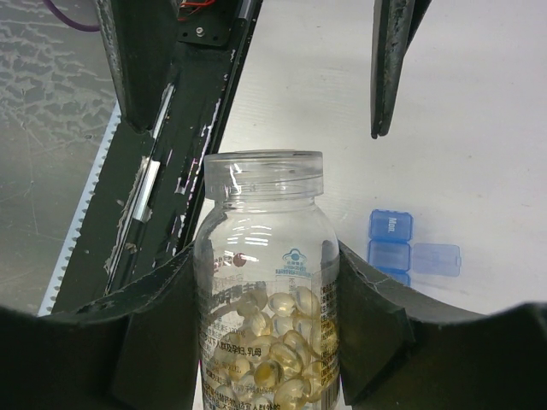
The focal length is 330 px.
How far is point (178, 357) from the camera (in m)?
0.091
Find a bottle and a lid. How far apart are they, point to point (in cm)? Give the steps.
Bottle: at (267, 245), depth ~ 9.3 cm
Lid: at (245, 175), depth ~ 9.2 cm
Gap in the image plane ~ 2.0 cm
Depth gap = 9.3 - 9.2 = 0.1 cm
Straight-line distance = sqrt(gap in the image plane**2 + depth gap**2) = sqrt(2.0**2 + 0.1**2) = 2.0 cm
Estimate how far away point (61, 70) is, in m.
0.421
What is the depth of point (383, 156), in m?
0.356
